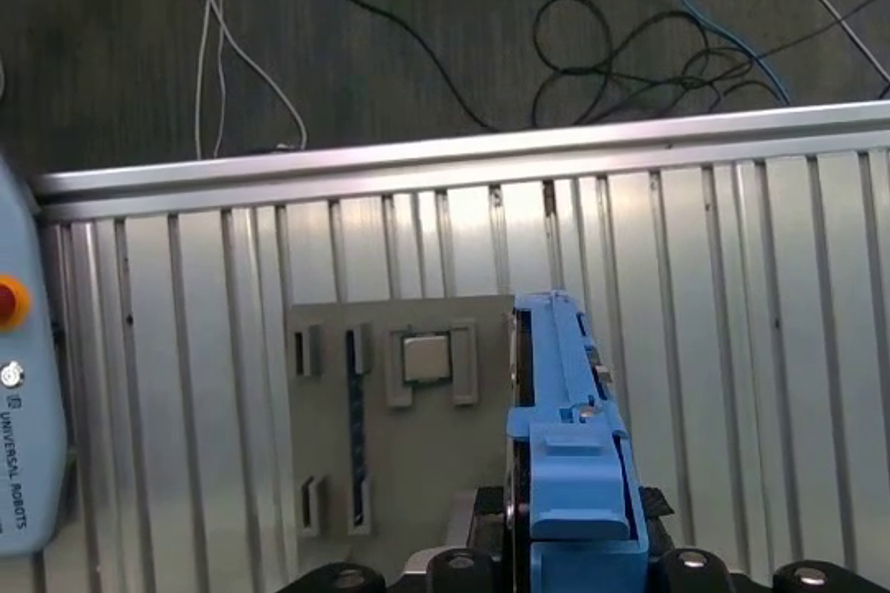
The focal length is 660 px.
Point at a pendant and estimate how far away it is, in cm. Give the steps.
Position in the image: (25, 440)
Opposite edges: (34, 200), (34, 554)
Size in pixels = 554 - 200 = 354 px
Real size ≈ 24.4 cm
Depth = focal length · real size / size in pixels = 660 · 24.4 / 354 = 45.5 cm
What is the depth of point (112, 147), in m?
1.323
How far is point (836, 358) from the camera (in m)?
0.488
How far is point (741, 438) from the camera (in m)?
0.486
